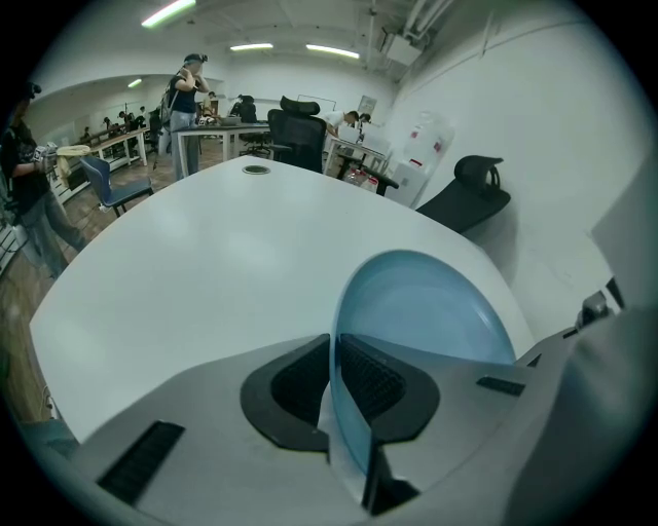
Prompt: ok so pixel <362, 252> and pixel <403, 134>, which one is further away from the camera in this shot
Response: Pixel <403, 134>

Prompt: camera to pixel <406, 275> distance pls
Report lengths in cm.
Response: Around 17.9cm

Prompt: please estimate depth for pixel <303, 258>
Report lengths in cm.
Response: Around 17.3cm

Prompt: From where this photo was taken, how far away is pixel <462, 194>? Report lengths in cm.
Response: Around 57.7cm

